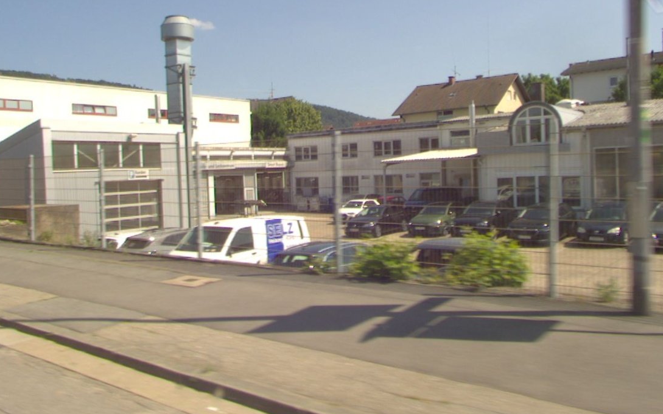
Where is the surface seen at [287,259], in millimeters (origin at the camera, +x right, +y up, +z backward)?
(-577, -659, -7798)

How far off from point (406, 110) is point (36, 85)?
4280 cm

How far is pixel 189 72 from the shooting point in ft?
85.3

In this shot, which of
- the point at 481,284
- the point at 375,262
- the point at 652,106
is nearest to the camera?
the point at 652,106

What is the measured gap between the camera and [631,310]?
1292cm

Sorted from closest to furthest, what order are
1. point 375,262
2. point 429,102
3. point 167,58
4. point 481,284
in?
point 481,284 → point 375,262 → point 167,58 → point 429,102

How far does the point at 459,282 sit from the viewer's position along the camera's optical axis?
7.48 metres

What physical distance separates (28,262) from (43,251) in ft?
3.56

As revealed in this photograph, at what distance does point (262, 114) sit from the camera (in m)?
67.3

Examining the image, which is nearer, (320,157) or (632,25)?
(632,25)

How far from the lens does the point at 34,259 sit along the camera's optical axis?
9417 mm

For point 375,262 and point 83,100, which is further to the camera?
point 83,100

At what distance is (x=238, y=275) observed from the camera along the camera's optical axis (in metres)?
7.61

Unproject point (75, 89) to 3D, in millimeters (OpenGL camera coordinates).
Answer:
(-21783, 9566, -49558)

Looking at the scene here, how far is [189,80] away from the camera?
2598 cm

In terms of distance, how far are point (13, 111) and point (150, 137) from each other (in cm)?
2759

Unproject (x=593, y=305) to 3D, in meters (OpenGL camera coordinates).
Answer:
(5.74, -2.07, -13.47)

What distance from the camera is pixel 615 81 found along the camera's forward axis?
61364 mm

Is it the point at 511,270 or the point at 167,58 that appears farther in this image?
the point at 167,58

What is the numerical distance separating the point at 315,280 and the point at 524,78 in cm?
7826

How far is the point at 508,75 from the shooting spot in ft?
238

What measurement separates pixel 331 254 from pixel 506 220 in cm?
219

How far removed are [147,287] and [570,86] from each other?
64166 millimetres
